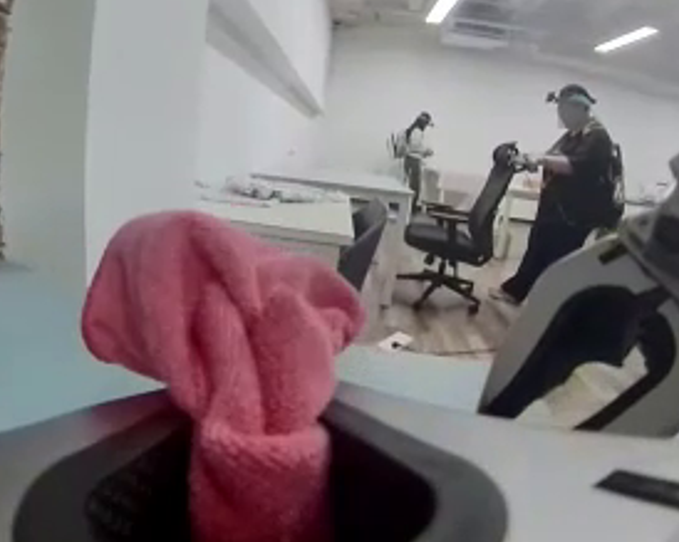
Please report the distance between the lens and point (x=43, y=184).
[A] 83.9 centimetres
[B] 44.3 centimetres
B
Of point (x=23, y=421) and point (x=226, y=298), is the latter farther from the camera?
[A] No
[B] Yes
A
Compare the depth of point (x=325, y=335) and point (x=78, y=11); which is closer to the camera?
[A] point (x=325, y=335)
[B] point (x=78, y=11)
A
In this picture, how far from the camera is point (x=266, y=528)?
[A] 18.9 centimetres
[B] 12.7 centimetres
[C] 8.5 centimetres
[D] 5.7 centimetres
C
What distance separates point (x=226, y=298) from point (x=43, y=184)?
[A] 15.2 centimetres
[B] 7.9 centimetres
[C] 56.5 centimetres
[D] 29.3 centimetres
C
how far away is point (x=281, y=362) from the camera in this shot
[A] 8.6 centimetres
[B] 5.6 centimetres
A
